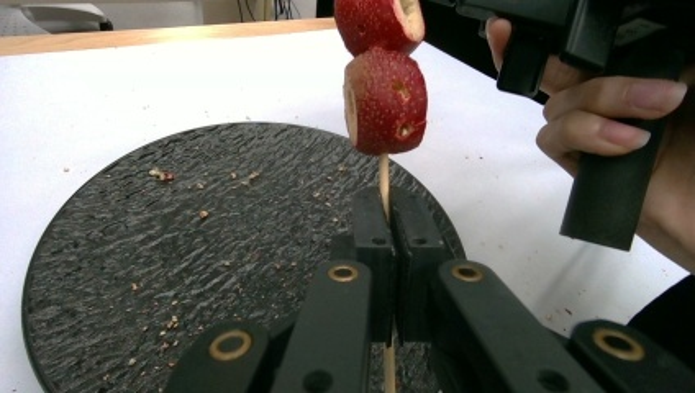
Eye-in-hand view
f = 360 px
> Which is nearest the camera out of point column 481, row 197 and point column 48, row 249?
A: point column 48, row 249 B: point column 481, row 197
A
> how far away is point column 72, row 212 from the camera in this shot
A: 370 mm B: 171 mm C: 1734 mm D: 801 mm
B
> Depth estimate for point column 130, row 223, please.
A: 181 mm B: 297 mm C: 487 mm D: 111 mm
A
